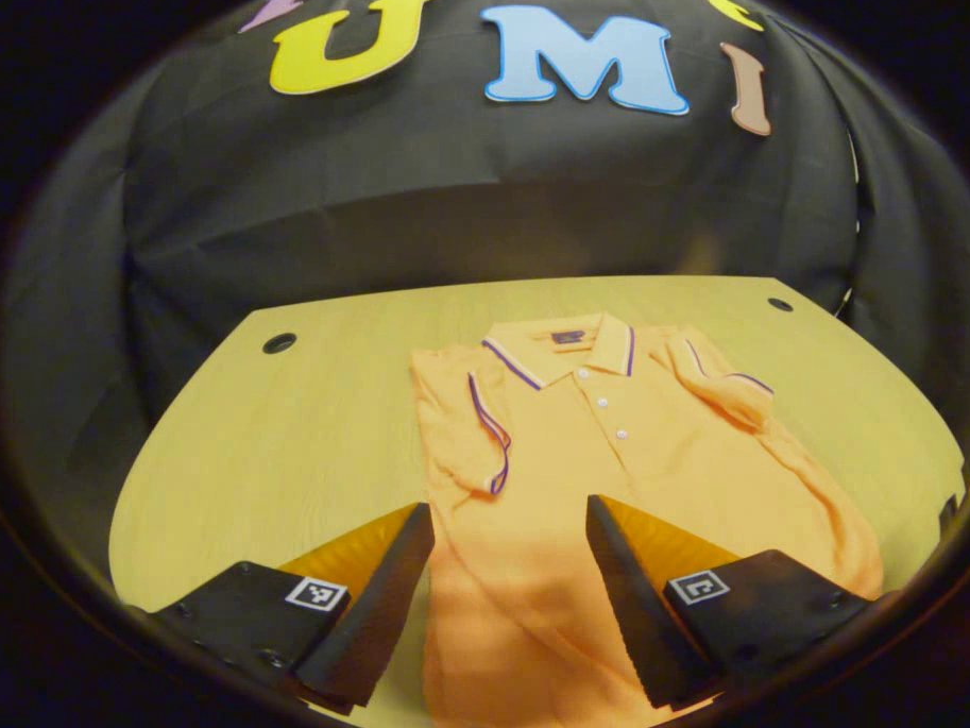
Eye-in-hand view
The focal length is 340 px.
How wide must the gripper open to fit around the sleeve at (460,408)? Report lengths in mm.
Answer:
77 millimetres
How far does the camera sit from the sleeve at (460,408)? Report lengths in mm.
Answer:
294 millimetres
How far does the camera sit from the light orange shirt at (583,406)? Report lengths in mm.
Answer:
306 millimetres
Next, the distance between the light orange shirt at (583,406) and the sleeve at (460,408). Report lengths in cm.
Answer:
11.3 centimetres
